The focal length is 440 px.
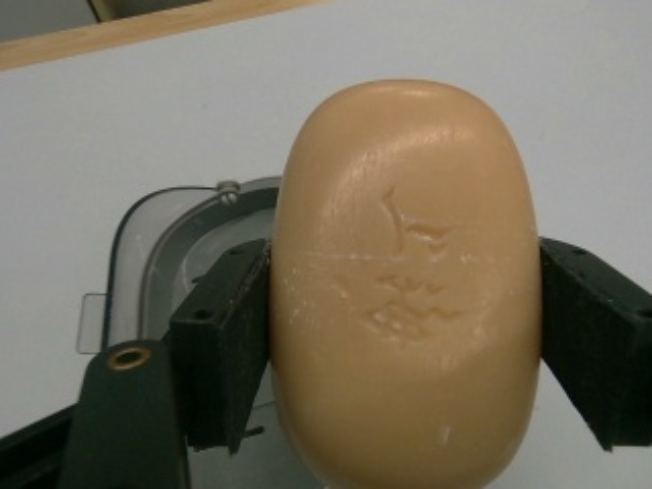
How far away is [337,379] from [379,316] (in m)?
0.01

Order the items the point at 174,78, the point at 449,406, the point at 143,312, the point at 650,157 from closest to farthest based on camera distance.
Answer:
the point at 449,406 < the point at 143,312 < the point at 650,157 < the point at 174,78

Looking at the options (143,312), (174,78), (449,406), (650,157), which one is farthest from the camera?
(174,78)

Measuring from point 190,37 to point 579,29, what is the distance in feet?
0.96

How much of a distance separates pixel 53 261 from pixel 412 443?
0.708ft

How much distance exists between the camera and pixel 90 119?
0.935ft

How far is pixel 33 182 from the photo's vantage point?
0.26 meters

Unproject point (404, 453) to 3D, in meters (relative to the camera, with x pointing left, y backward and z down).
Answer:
(-0.014, -0.076, 0.036)

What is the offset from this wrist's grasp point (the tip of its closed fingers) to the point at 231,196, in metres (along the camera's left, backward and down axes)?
(0.055, -0.071, -0.027)

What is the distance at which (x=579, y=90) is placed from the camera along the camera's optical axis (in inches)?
11.20

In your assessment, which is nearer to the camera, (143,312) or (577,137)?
(143,312)

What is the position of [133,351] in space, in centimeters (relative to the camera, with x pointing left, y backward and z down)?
(2.9, -6.9, 1.6)

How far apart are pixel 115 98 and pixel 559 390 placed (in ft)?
1.00

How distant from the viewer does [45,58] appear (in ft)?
1.12

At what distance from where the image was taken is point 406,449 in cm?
7.6

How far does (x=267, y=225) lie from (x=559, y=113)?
8.19 inches

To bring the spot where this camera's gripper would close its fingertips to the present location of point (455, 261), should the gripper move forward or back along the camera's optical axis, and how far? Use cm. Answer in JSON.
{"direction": "back", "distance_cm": 3.3}

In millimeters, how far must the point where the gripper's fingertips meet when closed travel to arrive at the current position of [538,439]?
113

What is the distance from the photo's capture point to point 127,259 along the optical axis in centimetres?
16.2

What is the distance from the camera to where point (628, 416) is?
0.07m

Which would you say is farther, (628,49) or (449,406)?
(628,49)

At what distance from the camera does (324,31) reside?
33.0 centimetres

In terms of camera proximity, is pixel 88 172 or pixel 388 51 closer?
pixel 88 172

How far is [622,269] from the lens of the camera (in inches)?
8.25

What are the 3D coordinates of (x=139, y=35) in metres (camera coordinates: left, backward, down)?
(0.139, -0.340, -0.157)

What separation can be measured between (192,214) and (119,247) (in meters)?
0.04

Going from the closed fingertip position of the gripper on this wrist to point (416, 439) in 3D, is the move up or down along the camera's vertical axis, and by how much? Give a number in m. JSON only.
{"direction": "down", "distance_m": 0.026}
